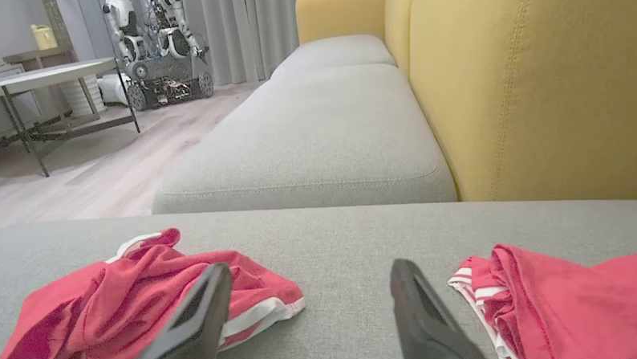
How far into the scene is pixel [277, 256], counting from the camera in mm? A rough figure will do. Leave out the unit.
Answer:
392
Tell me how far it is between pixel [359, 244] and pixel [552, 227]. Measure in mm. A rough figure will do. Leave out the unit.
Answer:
197
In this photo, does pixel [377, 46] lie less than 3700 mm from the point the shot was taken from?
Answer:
yes
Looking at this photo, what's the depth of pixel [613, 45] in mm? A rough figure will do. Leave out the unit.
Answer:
501
